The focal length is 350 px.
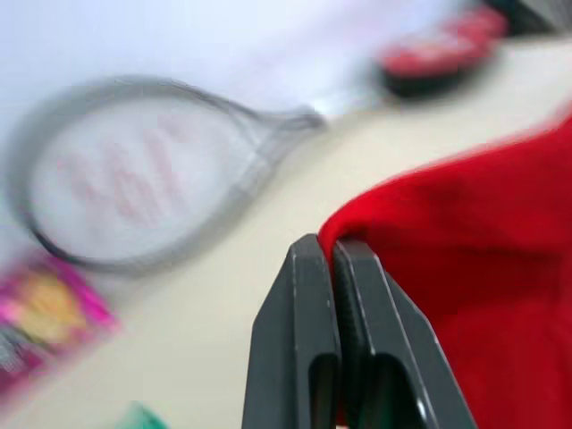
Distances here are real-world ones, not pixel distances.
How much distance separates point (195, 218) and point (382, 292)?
0.51 m

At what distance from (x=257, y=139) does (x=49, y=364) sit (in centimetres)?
45.7

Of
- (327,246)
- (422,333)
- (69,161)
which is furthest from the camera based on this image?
(69,161)

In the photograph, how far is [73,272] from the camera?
50.5 centimetres

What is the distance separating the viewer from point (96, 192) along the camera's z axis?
49.8 cm

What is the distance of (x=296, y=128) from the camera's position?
586 mm

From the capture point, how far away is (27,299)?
0.49m

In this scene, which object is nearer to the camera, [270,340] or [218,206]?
[270,340]

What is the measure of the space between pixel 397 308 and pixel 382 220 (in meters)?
0.03

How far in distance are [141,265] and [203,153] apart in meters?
0.20

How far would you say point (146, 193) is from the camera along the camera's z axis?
1.714 ft

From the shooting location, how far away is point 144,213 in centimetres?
52.6

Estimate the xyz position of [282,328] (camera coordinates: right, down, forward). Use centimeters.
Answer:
(-0.1, 2.1, 6.5)

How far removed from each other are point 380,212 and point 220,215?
490 millimetres

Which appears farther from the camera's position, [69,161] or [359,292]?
[69,161]

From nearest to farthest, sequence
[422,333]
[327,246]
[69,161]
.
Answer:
1. [422,333]
2. [327,246]
3. [69,161]

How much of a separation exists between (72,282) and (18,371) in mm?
147

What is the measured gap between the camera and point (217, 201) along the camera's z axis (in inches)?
22.02

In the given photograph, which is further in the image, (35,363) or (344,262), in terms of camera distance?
(35,363)

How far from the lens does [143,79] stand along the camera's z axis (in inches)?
19.20

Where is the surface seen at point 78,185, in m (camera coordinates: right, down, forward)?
(-0.289, -0.039, 0.486)

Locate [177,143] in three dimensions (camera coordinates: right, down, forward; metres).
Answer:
(-0.162, -0.104, 0.525)

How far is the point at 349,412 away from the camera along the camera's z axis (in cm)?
6.6
